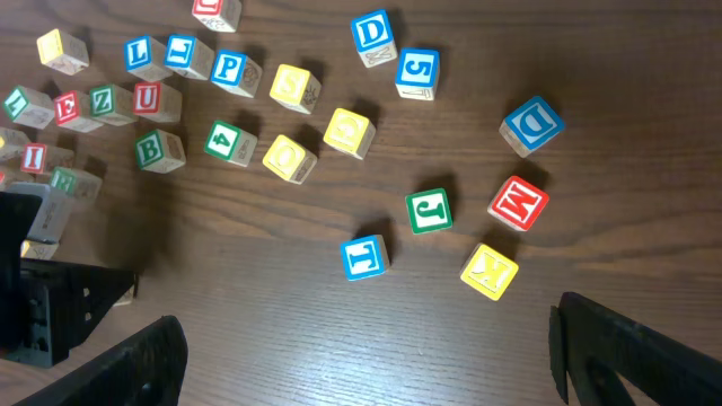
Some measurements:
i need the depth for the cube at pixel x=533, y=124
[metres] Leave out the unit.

0.260

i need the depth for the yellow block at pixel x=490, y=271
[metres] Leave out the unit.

0.260

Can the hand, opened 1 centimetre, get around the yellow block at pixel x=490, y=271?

no

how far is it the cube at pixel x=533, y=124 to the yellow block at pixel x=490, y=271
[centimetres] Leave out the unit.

10.9

